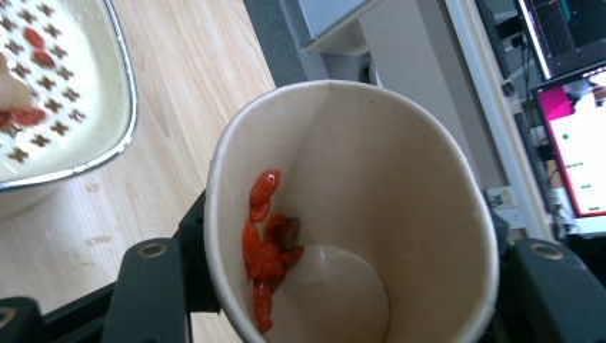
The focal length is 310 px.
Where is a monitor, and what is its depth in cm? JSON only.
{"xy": [570, 96], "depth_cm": 130.0}
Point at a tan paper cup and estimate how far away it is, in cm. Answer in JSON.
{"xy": [379, 192], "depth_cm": 11.9}
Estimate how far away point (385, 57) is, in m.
1.39
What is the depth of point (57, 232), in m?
0.23
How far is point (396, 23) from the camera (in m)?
1.32
